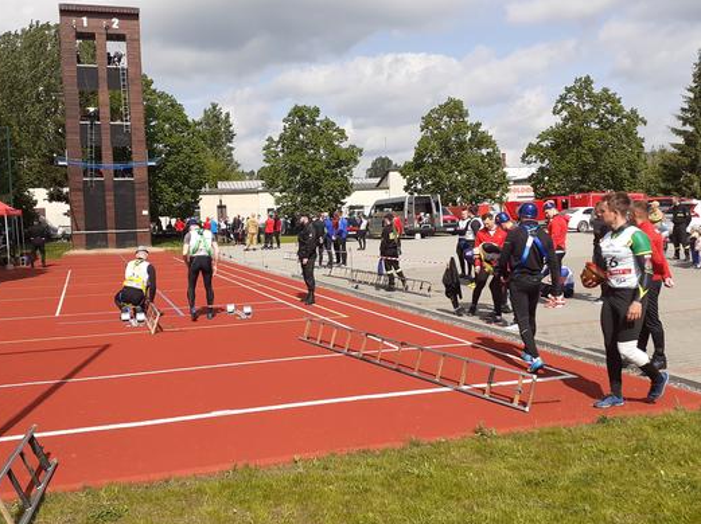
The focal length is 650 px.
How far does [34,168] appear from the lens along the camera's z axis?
2290 inches

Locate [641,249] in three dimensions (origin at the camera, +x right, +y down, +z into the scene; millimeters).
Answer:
(2586, -117, 5972)

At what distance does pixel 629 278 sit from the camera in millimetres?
5993

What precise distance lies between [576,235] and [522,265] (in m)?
32.4

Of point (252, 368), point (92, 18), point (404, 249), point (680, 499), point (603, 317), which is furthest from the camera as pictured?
point (92, 18)

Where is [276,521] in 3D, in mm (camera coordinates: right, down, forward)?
(-446, 1559, 3947)

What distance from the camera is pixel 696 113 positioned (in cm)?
5504

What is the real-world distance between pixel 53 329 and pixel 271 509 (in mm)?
9030

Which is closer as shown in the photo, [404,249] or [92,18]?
[404,249]

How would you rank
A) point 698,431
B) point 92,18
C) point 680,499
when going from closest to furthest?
point 680,499, point 698,431, point 92,18

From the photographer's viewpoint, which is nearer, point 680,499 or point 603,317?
point 680,499

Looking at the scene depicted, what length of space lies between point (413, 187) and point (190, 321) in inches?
1883

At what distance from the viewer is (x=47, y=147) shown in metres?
59.5

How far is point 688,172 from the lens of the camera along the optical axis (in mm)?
54165

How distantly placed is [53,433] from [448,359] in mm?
4843

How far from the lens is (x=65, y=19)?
3884 centimetres

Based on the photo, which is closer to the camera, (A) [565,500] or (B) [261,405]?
(A) [565,500]

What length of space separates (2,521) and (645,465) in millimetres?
4248

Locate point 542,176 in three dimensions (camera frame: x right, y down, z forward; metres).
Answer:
(17.21, -7.68, 59.45)

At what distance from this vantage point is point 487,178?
5584 centimetres

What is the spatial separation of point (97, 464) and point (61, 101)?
6371 centimetres

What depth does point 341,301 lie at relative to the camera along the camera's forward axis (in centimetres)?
1465

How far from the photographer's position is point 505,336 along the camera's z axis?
9.87m
